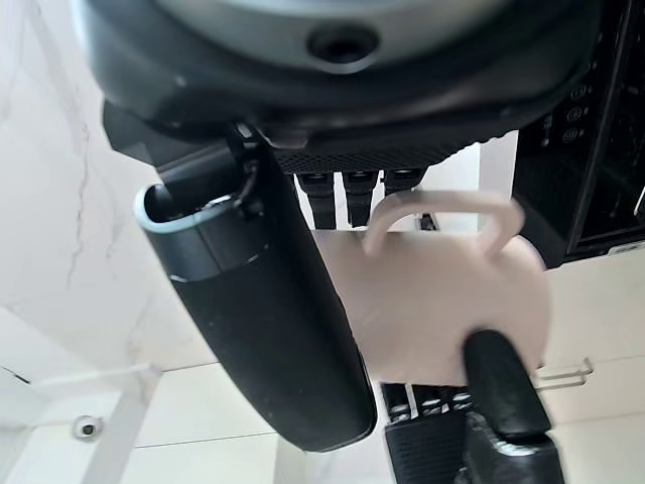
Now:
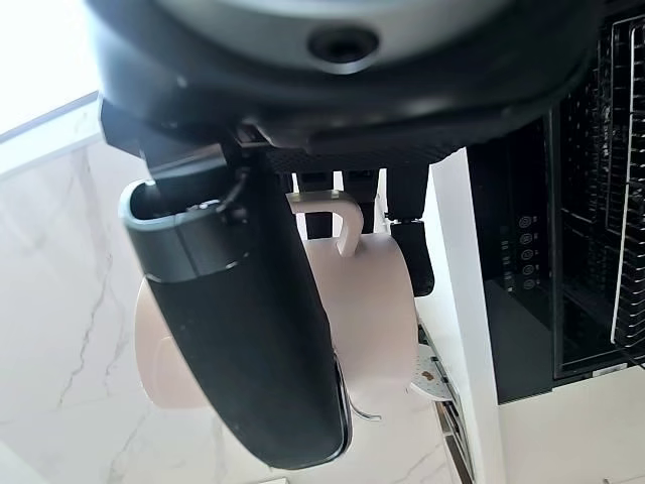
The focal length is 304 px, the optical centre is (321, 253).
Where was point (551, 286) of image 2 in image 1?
[594, 143]
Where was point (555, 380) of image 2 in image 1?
[567, 256]
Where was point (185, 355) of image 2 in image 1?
on the gripper
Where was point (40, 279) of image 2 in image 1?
[16, 154]
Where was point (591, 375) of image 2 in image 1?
[606, 252]
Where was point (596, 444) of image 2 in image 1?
[589, 323]
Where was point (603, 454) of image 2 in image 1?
[593, 333]
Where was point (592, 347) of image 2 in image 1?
[616, 221]
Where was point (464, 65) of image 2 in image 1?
on the gripper
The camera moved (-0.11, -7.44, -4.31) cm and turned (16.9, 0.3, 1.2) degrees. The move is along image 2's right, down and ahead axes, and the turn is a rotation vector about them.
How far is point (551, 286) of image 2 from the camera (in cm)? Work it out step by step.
Match in image 1: (594, 143)
Lens distortion: small
Corrected for the turn = (594, 143) rotated by (-16.9, -0.3, -1.2) degrees = (573, 232)
Parallax in y = 232 - 286 = -54 px
Pixels from centre = 232 - 253 = -21 px
Depth = (focal length · move down - pixels from centre · move ahead) / parallax = (304 · (-7.44) - (-21) · (-4.31)) / (-54) = (-2261.76 - 90.51) / (-54) = -2352.27 / (-54) = 43.6 cm
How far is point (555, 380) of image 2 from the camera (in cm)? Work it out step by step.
Match in image 1: (567, 256)
Lens distortion: small
Corrected for the turn = (567, 256) rotated by (-16.9, -0.3, -1.2) degrees = (576, 343)
Parallax in y = 343 - 380 = -37 px
Pixels from centre = 343 - 253 = 90 px
Depth = (focal length · move down - pixels from centre · move ahead) / parallax = (304 · (-7.44) - 90 · (-4.31)) / (-37) = (-2261.76 - (-387.9)) / (-37) = -1873.86 / (-37) = 50.6 cm
